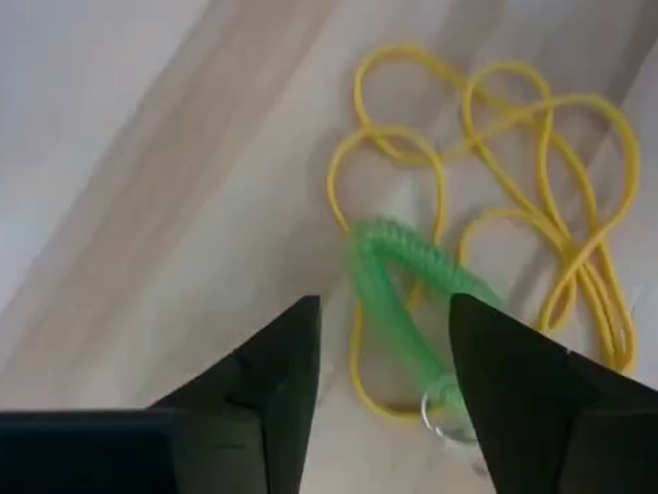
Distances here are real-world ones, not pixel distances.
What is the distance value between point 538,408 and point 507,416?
0.011 m

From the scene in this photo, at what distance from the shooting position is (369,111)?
13.1 centimetres

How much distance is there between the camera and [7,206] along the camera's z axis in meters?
0.128

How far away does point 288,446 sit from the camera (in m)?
0.074

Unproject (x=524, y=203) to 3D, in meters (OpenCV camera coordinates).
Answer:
(0.057, -0.013, 0.127)

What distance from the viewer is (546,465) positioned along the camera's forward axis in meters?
0.064

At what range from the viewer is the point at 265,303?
0.411ft

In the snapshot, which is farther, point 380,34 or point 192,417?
point 380,34

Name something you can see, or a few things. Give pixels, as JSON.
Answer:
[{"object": "green coiled band", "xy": [384, 299]}]

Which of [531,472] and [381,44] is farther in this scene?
[381,44]

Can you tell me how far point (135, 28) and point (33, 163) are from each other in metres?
0.049

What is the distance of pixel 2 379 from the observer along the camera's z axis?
12.3cm

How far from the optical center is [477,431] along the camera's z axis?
9.0 centimetres

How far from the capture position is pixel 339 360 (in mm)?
124

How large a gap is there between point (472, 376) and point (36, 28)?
15.3 cm

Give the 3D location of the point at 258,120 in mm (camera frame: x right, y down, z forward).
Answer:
(-20, -37, 131)

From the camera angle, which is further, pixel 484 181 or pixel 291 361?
pixel 484 181

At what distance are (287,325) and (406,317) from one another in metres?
0.044
